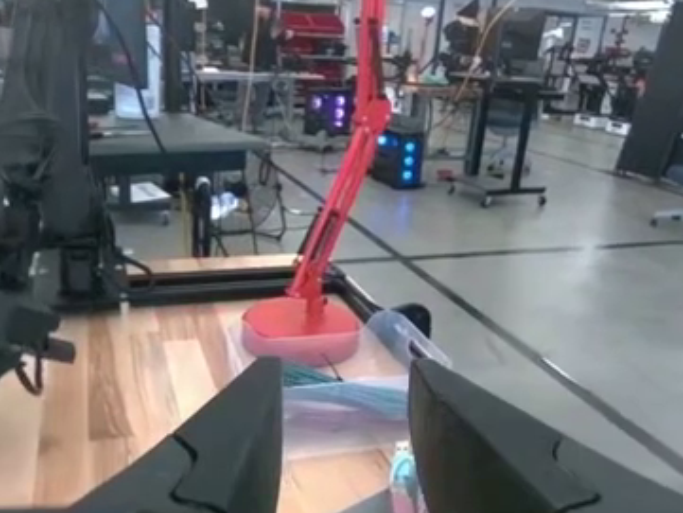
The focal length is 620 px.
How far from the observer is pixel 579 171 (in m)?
6.144

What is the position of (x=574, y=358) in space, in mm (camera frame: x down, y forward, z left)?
(444, 2733, -998)

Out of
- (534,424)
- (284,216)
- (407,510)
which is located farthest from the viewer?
(284,216)

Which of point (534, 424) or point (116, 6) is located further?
point (116, 6)

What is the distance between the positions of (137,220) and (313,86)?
242.5 cm

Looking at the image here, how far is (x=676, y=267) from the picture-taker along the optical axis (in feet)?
13.094

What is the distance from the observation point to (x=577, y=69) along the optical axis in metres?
6.041

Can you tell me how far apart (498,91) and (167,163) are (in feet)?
13.789

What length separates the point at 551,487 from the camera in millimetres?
64

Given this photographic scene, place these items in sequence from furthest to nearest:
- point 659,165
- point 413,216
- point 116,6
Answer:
point 659,165 → point 413,216 → point 116,6

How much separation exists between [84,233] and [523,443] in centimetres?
77.4

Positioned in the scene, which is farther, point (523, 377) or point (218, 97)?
point (218, 97)

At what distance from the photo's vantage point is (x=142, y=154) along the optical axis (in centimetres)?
112.1

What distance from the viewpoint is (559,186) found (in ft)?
18.578

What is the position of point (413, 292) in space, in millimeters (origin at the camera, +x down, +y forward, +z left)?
(189, 3244, -364)

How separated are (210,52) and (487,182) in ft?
8.297

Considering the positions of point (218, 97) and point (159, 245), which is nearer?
point (159, 245)

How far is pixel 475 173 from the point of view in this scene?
5475mm

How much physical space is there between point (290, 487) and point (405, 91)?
205.93 inches

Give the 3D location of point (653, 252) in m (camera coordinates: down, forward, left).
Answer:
(-0.022, 4.242, -2.051)

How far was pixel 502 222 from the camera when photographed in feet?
15.224

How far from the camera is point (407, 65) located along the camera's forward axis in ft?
17.345

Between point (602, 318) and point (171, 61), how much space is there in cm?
252.4
